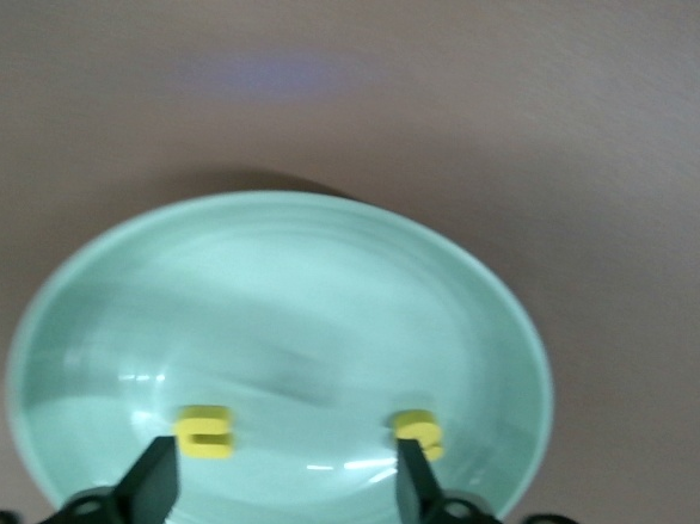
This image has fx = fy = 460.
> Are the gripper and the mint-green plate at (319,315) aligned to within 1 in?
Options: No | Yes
No
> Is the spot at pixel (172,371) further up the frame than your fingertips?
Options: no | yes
yes
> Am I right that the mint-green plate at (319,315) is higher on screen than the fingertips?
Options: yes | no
yes
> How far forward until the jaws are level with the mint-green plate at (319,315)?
0.015 m.
